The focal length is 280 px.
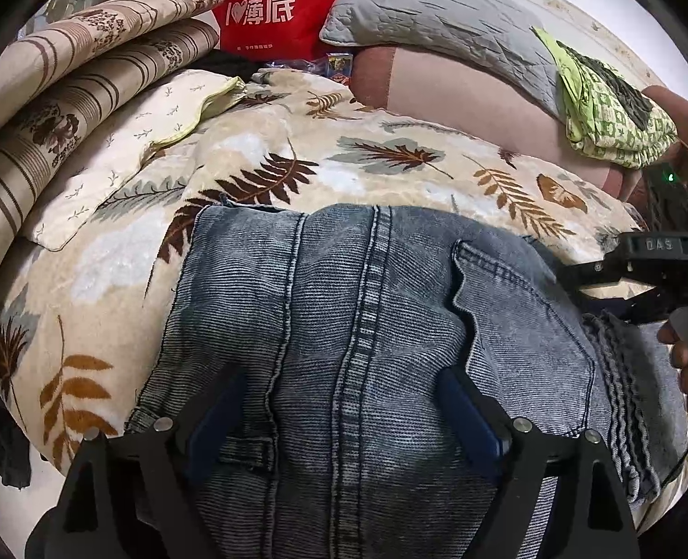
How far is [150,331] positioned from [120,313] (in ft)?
0.10

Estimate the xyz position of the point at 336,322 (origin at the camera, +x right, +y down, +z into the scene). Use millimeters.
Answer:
(-3, 17, 108)

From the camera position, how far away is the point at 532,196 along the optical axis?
320mm

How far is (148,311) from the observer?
0.407ft

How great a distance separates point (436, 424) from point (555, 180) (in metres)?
0.55

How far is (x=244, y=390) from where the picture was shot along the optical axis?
0.09m

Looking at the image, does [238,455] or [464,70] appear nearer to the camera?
[238,455]

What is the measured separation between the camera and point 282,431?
86 mm

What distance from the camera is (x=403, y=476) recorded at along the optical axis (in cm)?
7.6

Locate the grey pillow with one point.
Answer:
(433, 22)

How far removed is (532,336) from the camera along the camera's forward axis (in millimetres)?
133

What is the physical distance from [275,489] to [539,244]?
10.26 inches

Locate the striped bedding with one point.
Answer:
(70, 99)

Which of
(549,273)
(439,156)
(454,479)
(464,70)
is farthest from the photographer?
(464,70)

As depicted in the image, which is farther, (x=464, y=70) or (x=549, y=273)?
(x=464, y=70)

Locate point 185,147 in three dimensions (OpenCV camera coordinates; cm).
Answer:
(-20.4, -17.5, 29.0)

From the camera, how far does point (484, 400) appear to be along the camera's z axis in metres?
0.08

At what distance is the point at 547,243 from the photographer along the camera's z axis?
0.793 feet

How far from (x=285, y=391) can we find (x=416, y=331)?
0.06 metres

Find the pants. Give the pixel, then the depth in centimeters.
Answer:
(369,344), 10.4 centimeters
